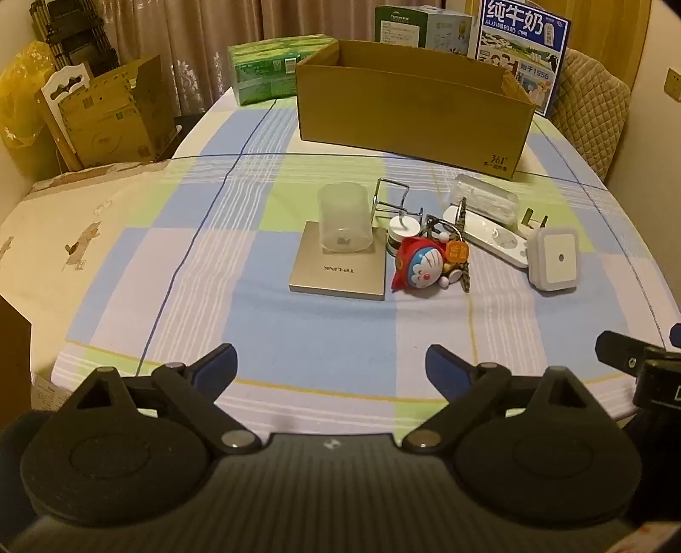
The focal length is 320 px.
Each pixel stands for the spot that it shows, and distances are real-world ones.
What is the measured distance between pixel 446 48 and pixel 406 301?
2.083 feet

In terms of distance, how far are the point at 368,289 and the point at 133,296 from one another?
24.1 centimetres

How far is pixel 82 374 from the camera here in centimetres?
22.3

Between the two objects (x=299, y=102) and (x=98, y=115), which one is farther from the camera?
(x=98, y=115)

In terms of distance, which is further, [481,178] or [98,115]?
[98,115]

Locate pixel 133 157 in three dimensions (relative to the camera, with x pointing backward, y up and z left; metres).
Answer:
(-1.037, 0.458, 0.800)

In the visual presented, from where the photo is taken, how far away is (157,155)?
1081mm

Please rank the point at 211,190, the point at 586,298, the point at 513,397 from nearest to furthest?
the point at 513,397
the point at 586,298
the point at 211,190

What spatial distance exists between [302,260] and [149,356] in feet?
0.564

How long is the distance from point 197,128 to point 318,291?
0.449 meters

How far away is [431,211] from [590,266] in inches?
8.93

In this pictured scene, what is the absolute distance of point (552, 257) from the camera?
26.4 cm

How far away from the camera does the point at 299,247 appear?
31.5cm

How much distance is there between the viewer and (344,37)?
1.260m

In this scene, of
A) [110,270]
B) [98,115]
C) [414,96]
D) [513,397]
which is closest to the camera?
[513,397]

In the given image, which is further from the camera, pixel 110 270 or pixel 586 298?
pixel 110 270

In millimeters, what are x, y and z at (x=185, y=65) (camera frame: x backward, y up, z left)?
(-1352, 1141, 812)

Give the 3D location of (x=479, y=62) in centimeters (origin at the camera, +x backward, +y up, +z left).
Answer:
(-44.4, 38.3, -27.1)

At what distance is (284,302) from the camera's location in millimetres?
284

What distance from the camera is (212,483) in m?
0.045

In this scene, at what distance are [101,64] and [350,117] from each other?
1818 mm

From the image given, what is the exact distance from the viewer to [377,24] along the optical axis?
1.726 feet

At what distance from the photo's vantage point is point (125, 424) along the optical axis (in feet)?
0.182
